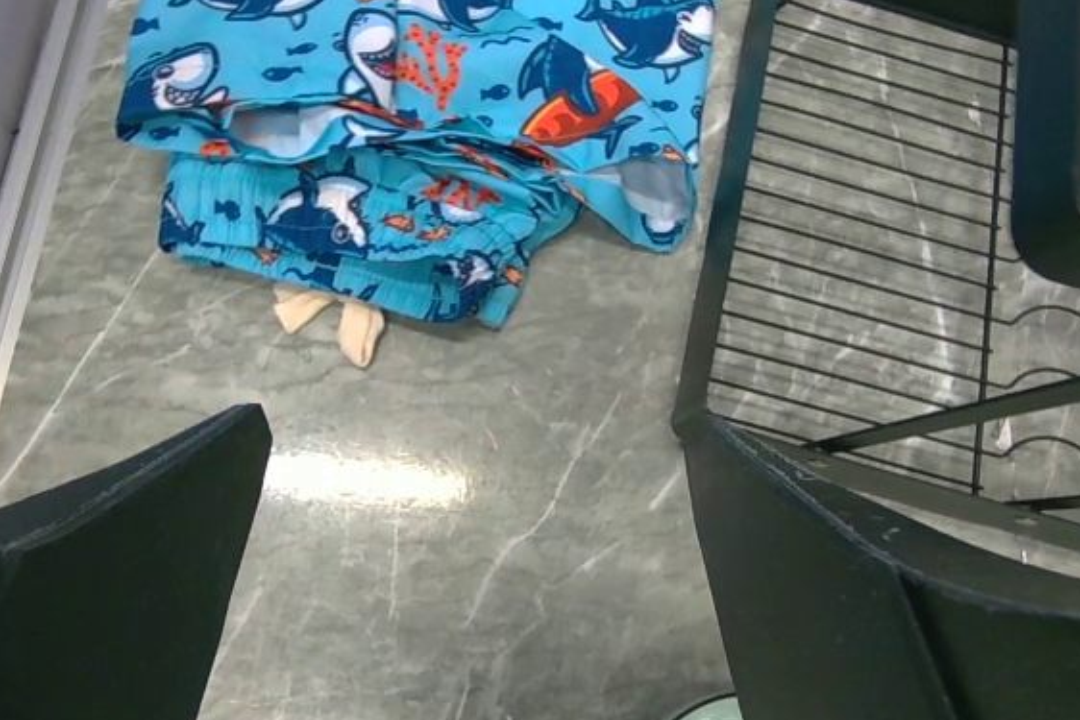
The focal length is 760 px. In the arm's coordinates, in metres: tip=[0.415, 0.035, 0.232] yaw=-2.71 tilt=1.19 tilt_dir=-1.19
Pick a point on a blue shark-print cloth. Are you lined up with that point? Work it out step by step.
Blue shark-print cloth: at (394, 73)
Going straight down, the gripper lands at: (440, 515)
Gap right in the image: about -0.031 m
Gap up in the image: about 0.212 m
Image right, in the arm's axes = (cos(yaw), sin(yaw)) = (cos(-2.71), sin(-2.71)) = (-0.908, -0.418)
Image up, in the arm's axes = (-sin(yaw), cos(yaw)) = (0.418, -0.908)
Move = gap right * image right + gap up * image up = -0.031 * (-0.908, -0.418) + 0.212 * (0.418, -0.908) = (0.117, -0.180) m
Goal = tip + move = (0.415, 0.035) + (0.117, -0.180) = (0.532, -0.145) m
Length of the move = sqrt(0.117^2 + (-0.180)^2) = 0.215 m
Lined up (within 0.02 m)? 0.215 >= 0.02, so no
